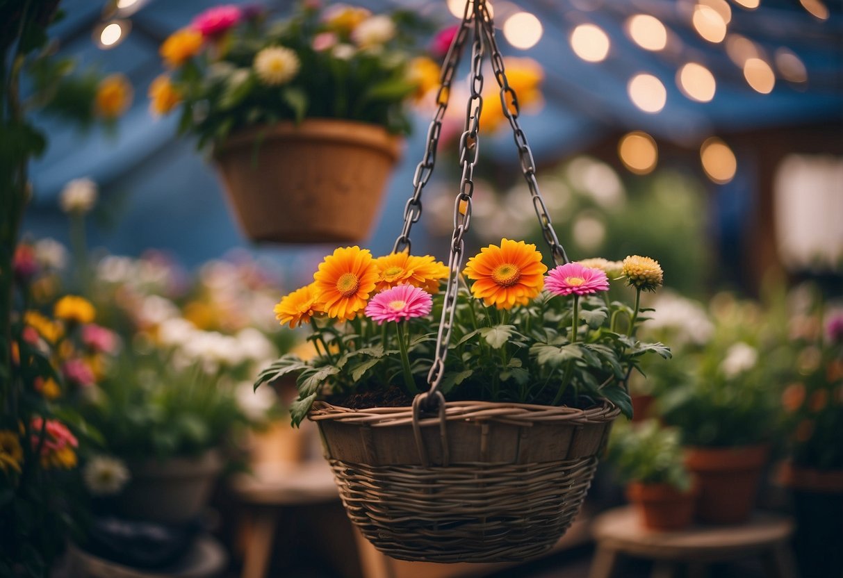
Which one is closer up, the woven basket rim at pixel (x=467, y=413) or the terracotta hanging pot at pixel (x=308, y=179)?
woven basket rim

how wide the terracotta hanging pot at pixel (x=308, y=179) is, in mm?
242

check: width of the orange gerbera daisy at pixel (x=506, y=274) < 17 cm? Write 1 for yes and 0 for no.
1

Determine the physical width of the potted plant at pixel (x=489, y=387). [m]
0.426

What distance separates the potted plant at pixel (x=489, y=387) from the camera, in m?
1.070

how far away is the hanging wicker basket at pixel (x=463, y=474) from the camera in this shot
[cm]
99.7

